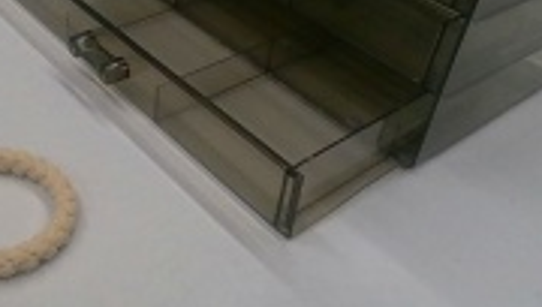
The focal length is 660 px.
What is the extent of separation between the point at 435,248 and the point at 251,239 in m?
0.07

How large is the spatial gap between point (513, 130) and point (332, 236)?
0.12 m

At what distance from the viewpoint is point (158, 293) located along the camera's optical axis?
0.21 metres

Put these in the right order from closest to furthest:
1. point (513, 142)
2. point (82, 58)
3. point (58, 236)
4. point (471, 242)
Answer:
point (58, 236)
point (471, 242)
point (82, 58)
point (513, 142)

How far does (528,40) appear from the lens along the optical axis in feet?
0.94

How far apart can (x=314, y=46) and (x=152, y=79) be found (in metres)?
0.07

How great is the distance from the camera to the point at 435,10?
0.24 m

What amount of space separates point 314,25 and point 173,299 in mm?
137

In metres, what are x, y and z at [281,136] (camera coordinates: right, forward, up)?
(0.004, 0.275, 0.007)

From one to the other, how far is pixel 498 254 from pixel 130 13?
8.12 inches

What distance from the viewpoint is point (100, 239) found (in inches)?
8.61

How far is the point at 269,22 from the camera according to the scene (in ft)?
1.00

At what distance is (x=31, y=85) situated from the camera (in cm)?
27.7

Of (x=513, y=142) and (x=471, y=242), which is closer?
(x=471, y=242)

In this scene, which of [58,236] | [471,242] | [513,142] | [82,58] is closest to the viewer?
[58,236]

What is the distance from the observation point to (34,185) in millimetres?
231

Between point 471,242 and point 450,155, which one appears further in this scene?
point 450,155

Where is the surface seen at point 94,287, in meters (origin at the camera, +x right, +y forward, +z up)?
(-0.056, 0.203, -0.042)

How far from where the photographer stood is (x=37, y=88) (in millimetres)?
275

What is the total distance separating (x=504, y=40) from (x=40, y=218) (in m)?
0.19

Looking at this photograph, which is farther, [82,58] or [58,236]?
[82,58]

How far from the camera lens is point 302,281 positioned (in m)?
0.22

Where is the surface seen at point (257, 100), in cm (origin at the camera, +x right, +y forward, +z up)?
(-0.7, 29.2, 2.4)
